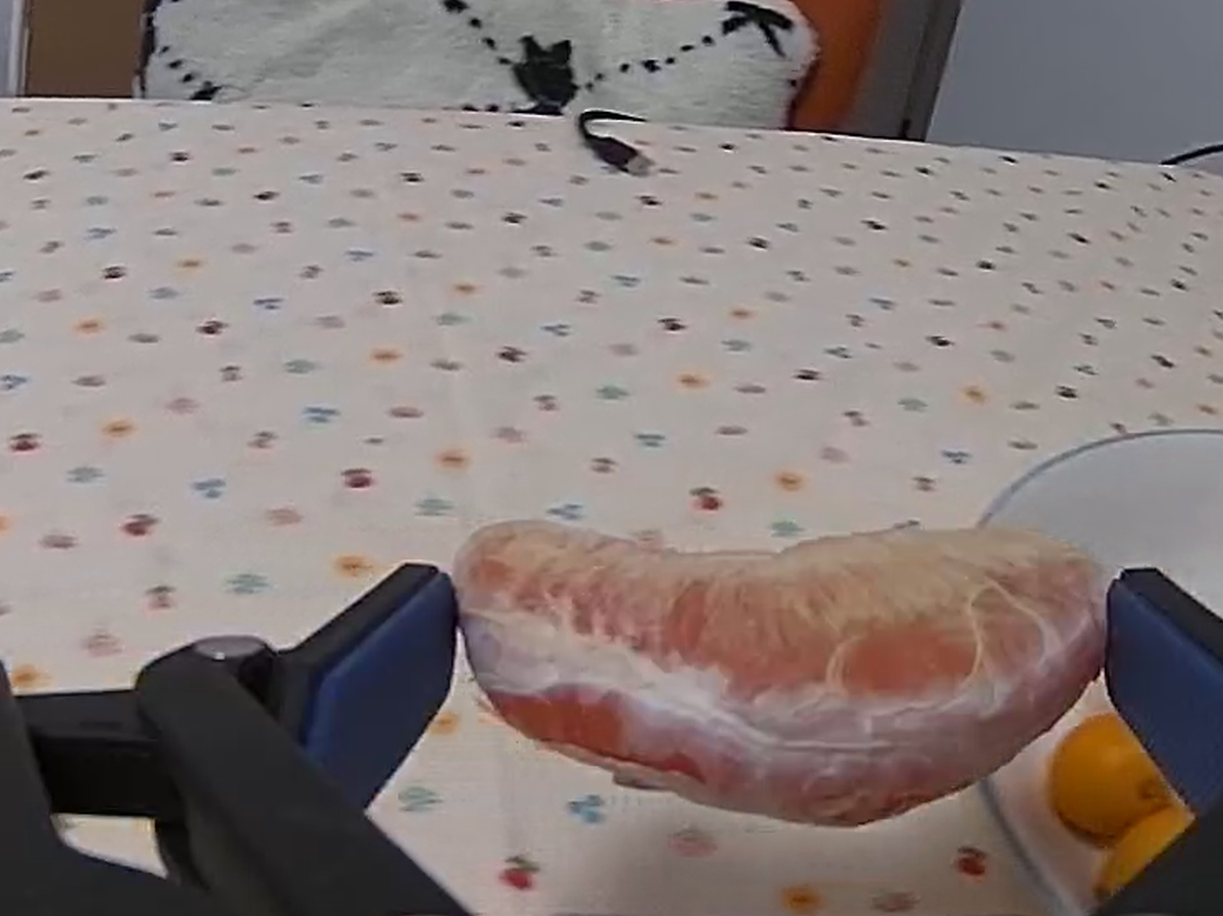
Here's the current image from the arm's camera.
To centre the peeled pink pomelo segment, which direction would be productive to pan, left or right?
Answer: right
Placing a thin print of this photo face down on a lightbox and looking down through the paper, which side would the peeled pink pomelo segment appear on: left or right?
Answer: left
